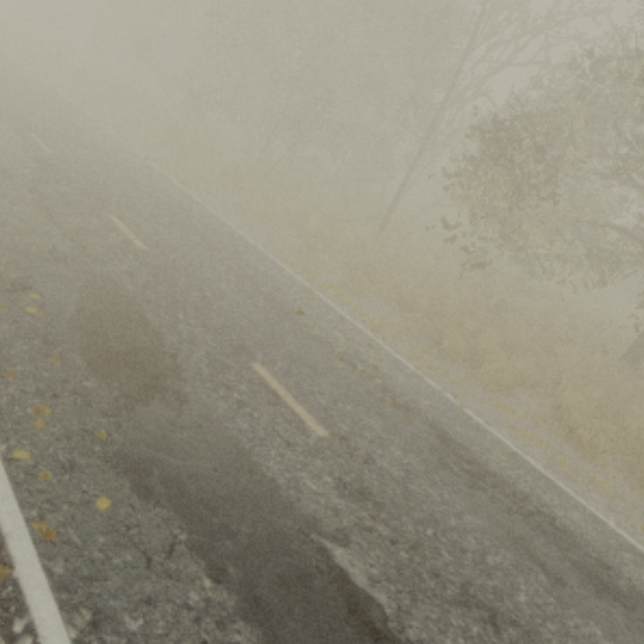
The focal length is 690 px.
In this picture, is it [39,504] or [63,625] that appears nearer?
[63,625]

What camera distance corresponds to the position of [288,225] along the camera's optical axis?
61.1 ft

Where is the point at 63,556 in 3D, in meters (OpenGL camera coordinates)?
(-1.80, -1.62, -4.61)

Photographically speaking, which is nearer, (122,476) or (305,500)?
(122,476)

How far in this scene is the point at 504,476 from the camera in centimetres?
892

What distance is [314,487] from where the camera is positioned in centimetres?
665

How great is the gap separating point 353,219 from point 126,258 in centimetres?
1262

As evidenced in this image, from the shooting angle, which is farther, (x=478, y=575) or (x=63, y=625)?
(x=478, y=575)

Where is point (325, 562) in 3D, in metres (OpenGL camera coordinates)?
(-0.01, -1.95, -5.70)

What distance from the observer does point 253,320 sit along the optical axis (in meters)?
10.1

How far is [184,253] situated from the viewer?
11621 mm

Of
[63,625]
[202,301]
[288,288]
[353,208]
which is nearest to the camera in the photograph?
[63,625]

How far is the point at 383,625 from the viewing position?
17.5 feet

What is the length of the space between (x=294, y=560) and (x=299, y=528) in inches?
16.8

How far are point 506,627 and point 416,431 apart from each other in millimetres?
3207

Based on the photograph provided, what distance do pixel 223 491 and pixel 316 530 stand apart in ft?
2.84

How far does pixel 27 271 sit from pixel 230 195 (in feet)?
36.9

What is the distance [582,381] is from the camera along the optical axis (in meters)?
15.3

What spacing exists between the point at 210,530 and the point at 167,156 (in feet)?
56.7

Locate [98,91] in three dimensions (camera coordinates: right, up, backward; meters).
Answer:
(-8.76, 8.96, -25.76)

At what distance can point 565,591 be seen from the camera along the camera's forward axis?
6.96 metres

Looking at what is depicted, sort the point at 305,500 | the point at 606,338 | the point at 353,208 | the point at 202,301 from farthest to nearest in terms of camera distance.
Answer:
the point at 353,208 > the point at 606,338 > the point at 202,301 > the point at 305,500

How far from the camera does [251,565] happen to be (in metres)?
5.31
